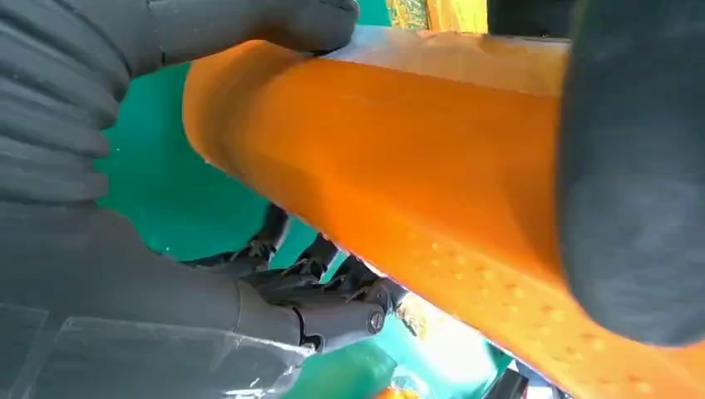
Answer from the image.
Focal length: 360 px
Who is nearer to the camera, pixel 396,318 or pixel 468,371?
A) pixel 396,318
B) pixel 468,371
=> A)
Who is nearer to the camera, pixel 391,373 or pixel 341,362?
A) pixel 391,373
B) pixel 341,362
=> B)
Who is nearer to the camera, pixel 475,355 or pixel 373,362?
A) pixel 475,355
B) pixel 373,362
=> B)
